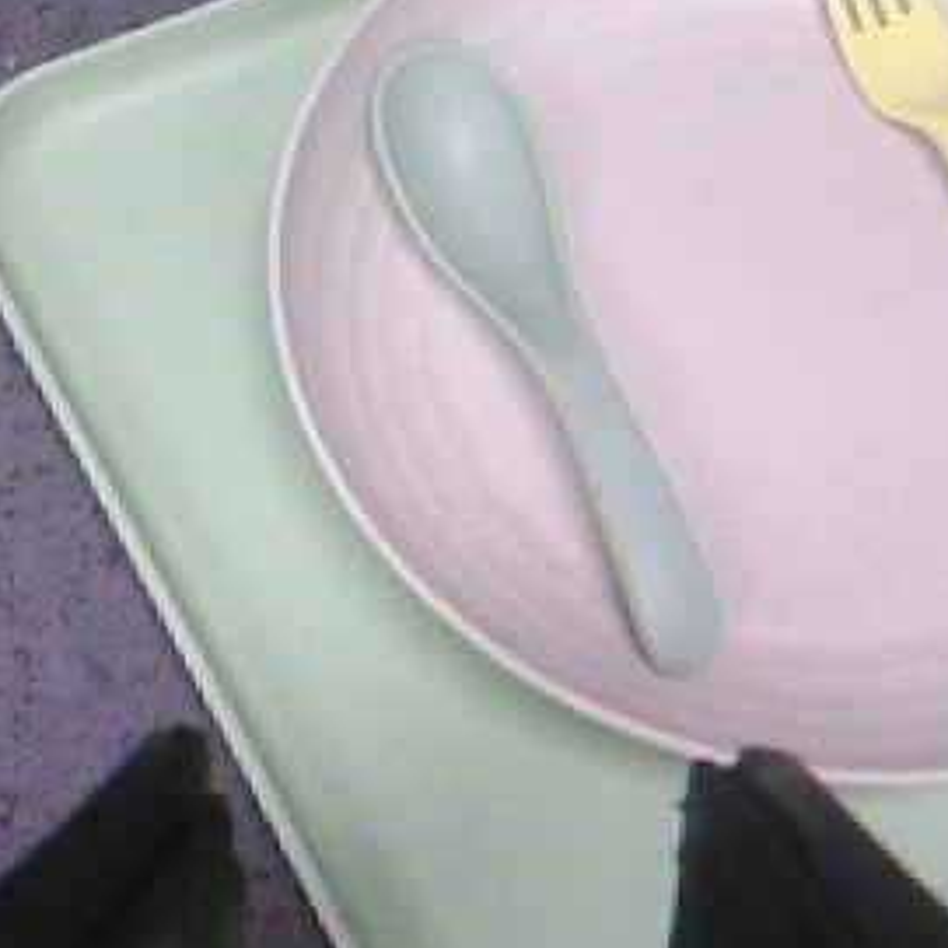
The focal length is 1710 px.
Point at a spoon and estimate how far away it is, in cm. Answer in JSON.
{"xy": [456, 138], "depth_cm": 36.8}
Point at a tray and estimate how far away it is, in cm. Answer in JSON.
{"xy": [477, 837], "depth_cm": 31.9}
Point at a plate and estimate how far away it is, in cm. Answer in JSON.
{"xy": [946, 596], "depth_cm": 34.9}
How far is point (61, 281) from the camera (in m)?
0.367
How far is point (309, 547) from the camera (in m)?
0.343
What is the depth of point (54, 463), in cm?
35.1
